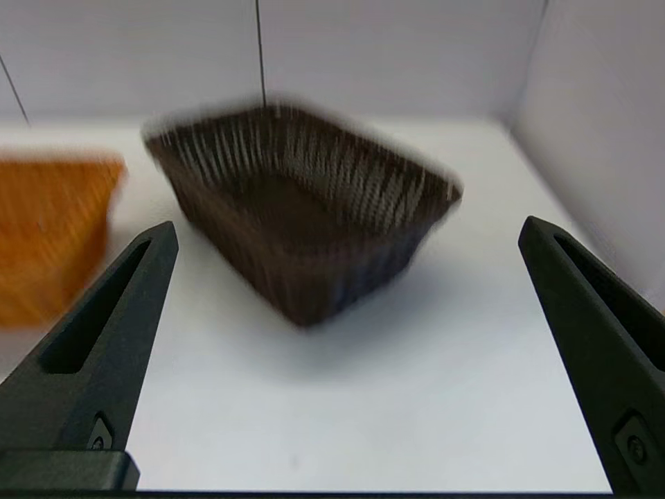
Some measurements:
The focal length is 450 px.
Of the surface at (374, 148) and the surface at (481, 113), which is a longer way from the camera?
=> the surface at (481, 113)
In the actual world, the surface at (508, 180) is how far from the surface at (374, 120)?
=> about 9.1 in
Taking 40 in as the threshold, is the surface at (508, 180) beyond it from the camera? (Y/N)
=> N
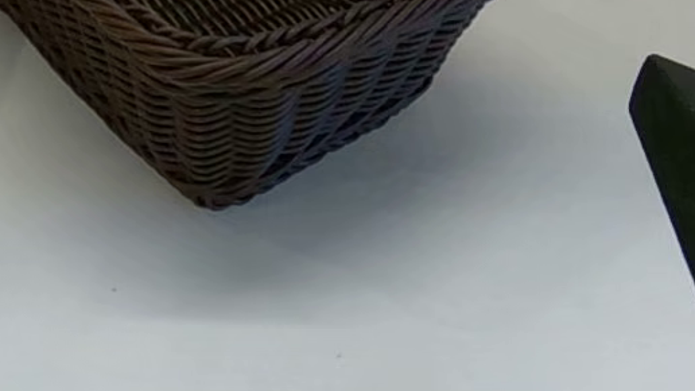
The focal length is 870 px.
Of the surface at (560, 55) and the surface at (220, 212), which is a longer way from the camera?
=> the surface at (560, 55)
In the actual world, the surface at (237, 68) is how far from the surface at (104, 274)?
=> about 4.1 in
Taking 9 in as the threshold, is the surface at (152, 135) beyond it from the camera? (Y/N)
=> Y
